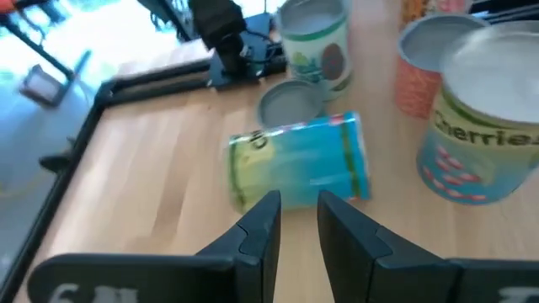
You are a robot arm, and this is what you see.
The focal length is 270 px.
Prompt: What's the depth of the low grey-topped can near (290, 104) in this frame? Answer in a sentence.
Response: From where the picture was taken, the low grey-topped can near (290, 104) is about 26.7 cm away.

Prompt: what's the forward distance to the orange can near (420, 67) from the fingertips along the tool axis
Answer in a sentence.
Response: The fingertips would draw level with the orange can near (420, 67) after a forward move of 11.9 cm.

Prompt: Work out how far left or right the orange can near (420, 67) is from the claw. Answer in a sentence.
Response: The sideways correction needed to align the end effector with the orange can near (420, 67) is 10.2 cm right.

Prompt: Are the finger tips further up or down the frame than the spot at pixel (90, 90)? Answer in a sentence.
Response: The finger tips are further down in the frame.

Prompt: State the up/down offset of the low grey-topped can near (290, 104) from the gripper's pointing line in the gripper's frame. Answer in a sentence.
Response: On the wrist cam picture, the low grey-topped can near (290, 104) is away from where the fingers aim, vertically, by 1.0 cm up.

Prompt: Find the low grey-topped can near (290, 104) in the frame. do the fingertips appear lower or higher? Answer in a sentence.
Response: The fingertips are lower in the frame.

